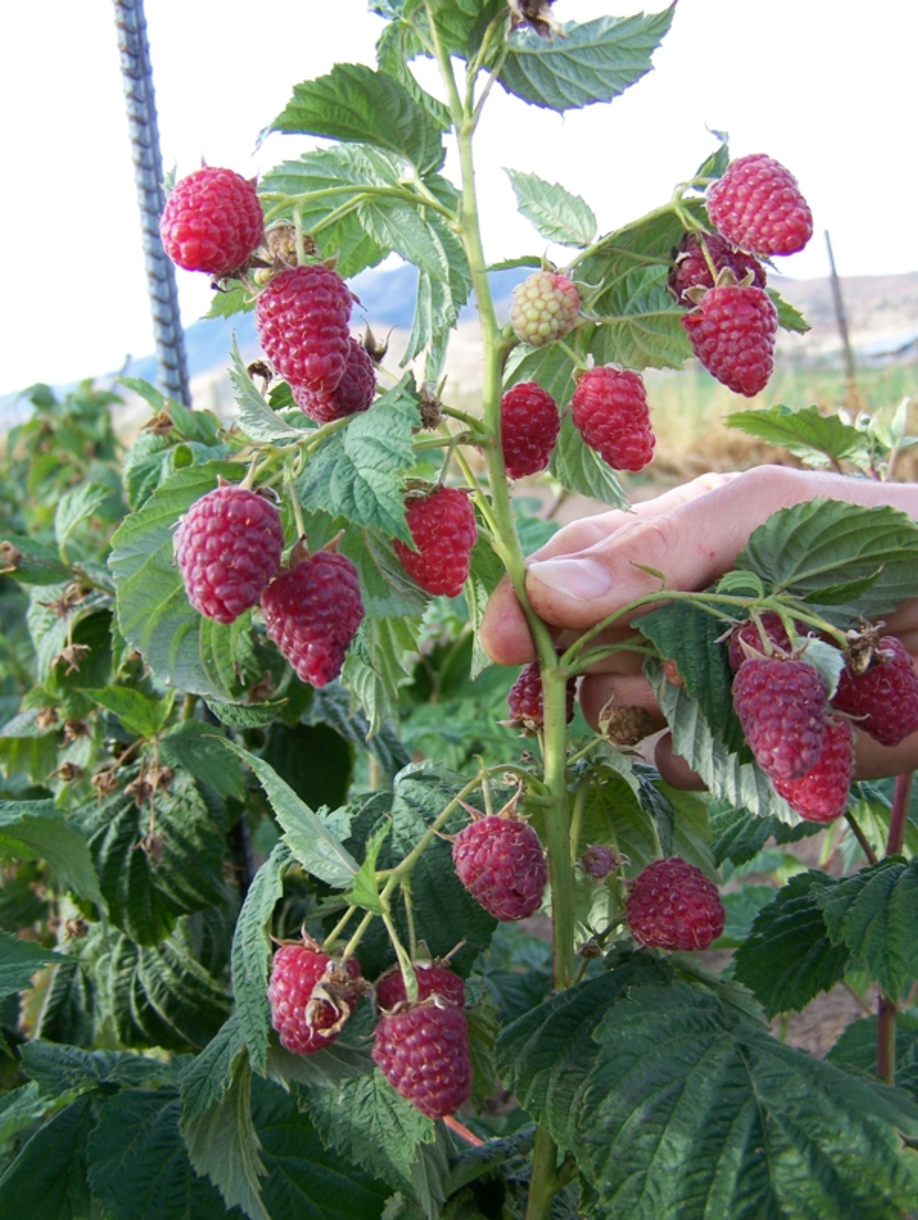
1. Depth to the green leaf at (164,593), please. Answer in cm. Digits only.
33.7
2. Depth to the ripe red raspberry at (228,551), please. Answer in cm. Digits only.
29.4
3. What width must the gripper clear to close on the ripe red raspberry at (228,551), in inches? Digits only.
0.8
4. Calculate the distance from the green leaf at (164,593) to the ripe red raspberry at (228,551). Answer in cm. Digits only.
4.8
